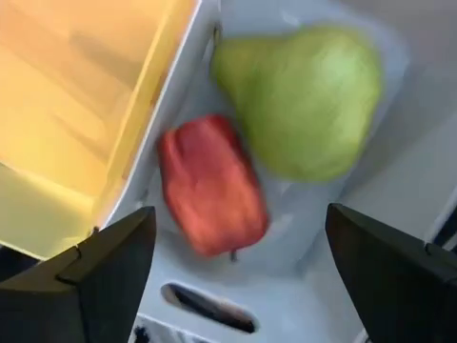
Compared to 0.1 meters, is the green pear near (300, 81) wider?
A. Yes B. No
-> B. No
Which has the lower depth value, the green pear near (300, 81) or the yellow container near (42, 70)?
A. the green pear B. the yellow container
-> A. the green pear
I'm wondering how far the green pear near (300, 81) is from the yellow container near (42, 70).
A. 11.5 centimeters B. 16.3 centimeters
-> B. 16.3 centimeters
